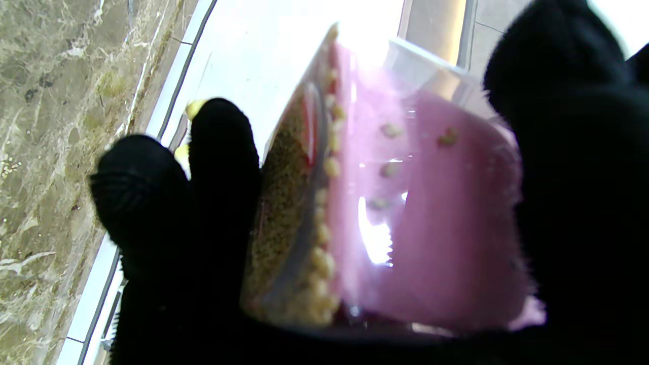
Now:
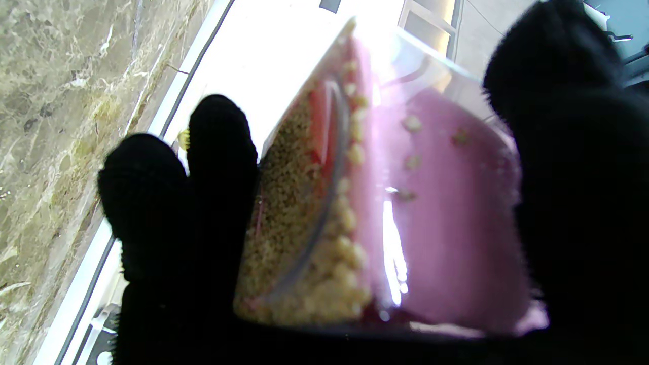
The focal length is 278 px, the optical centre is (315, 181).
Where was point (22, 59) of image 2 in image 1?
[12, 25]
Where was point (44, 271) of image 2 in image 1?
[68, 242]
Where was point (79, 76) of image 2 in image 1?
[75, 45]
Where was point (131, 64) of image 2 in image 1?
[129, 33]
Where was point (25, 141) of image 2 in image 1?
[29, 112]
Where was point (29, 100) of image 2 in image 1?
[26, 69]
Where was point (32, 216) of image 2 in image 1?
[47, 187]
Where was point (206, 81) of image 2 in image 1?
[210, 51]
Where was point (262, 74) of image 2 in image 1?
[266, 39]
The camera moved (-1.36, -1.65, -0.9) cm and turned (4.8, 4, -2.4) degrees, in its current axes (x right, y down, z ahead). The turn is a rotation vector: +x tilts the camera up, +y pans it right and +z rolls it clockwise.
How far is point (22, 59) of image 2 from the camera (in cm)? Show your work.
Same point in image 1: (12, 25)
Lens distortion: too large to triangulate
Depth by eye ≈ 18.8 cm
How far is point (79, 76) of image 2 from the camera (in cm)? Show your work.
Same point in image 1: (75, 45)
Lens distortion: small
Corrected for the turn = (75, 45) rotated by (-4.8, -4, 2.4) degrees = (55, 55)
Parallax in x = 55 - 79 = -24 px
Pixels from centre = 55 - 315 = -260 px
Depth = (focal length × move right - pixels from centre × move ahead) / parallax = (278 × (-1.36) - (-260) × (-0.9)) / (-24) = (-378.08 - 234) / (-24) = -612.08 / (-24) = 25.5 cm
